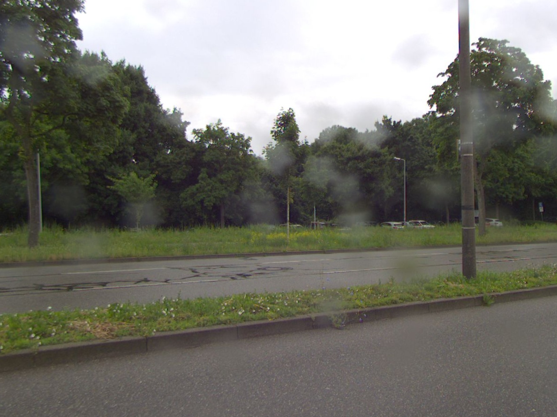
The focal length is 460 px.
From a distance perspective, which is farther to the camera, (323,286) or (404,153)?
(404,153)

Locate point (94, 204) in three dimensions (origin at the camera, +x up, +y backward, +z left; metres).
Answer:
(0.30, -35.80, 14.16)

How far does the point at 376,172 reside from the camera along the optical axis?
148 feet

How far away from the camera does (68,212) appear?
4116cm

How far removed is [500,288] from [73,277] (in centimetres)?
874

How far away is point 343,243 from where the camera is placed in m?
21.3

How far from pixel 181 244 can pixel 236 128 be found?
22.7 m

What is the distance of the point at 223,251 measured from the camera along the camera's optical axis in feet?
59.4

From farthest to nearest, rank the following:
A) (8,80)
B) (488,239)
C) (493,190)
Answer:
(493,190) > (488,239) > (8,80)

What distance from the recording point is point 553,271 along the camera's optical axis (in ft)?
29.1

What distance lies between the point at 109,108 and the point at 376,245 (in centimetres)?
1309

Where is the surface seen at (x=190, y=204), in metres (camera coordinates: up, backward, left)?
(0.32, -40.86, 7.81)

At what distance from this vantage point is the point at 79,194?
37.5 m

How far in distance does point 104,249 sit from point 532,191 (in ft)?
207

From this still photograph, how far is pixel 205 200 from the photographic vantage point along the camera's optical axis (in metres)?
37.7

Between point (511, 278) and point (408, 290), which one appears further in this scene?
point (511, 278)

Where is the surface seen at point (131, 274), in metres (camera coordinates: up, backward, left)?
(-1.48, -10.80, 3.42)

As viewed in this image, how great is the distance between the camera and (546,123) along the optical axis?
2809 centimetres

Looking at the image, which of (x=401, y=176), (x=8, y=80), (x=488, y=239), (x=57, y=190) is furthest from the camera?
(x=401, y=176)

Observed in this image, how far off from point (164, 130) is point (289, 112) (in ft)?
75.8

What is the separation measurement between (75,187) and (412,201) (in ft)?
125

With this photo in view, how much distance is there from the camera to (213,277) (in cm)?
994

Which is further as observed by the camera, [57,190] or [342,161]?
[342,161]
